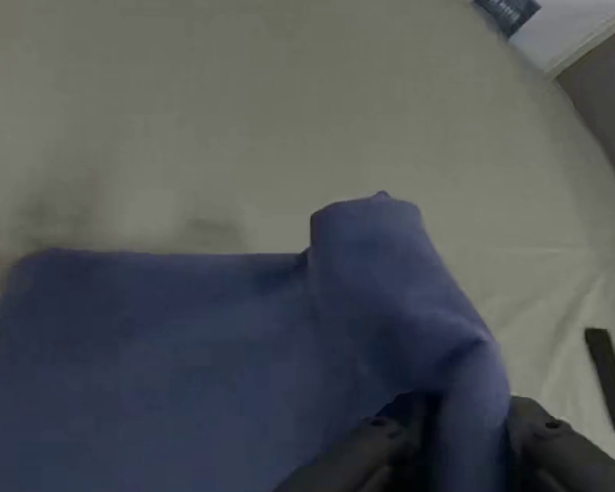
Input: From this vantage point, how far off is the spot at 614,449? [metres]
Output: approximately 0.396m
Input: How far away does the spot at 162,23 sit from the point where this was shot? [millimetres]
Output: approximately 327mm
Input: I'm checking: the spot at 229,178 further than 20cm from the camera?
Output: yep
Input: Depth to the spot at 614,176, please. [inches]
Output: approximately 33.7in
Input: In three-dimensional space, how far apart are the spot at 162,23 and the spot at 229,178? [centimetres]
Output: approximately 14.7cm
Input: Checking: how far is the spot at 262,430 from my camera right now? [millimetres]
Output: approximately 207mm
